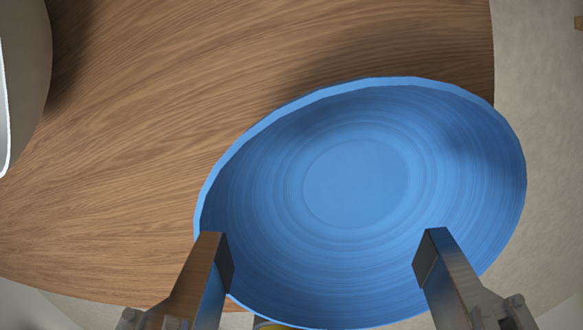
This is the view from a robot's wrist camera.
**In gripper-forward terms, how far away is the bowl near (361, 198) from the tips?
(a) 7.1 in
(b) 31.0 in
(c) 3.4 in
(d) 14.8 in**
c

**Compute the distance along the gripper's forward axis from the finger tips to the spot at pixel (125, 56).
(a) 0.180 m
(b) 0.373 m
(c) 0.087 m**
c

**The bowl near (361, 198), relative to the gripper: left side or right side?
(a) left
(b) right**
b

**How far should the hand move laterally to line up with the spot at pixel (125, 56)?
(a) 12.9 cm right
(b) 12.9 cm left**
b

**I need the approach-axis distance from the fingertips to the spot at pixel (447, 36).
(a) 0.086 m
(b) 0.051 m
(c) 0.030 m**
a

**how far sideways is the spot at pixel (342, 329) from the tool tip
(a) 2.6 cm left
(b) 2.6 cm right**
b

